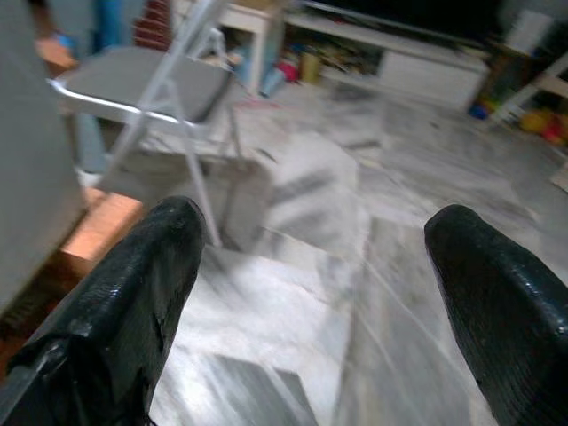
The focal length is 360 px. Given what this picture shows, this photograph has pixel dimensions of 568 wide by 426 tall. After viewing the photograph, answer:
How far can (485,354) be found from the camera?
73mm

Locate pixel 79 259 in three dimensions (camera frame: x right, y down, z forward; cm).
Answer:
(-41.1, 10.6, 71.1)

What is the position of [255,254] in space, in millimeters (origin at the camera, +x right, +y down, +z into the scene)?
(-86, 138, 1042)

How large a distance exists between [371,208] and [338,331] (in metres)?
0.528

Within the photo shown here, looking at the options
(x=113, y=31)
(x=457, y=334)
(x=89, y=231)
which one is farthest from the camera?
(x=113, y=31)

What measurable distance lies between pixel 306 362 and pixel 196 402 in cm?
25.7

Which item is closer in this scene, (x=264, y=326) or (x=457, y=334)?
(x=457, y=334)

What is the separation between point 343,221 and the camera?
1215 millimetres

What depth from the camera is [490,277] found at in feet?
0.235

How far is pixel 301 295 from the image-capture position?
3.158ft

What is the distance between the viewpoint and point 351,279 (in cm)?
103.6

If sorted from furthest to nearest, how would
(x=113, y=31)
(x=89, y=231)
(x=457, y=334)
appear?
(x=113, y=31) → (x=89, y=231) → (x=457, y=334)

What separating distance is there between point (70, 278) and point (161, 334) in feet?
2.712

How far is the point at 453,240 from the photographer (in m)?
0.087

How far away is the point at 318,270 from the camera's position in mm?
1039

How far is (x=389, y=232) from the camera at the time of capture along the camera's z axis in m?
1.218

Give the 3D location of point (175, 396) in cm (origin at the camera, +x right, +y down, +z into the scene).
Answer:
(-22.6, 39.2, 73.4)

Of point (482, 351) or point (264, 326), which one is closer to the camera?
point (482, 351)

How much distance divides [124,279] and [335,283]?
38.97 inches

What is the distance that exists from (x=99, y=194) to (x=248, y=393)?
1.865 ft

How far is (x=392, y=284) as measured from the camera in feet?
3.443

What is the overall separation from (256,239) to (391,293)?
42.6cm
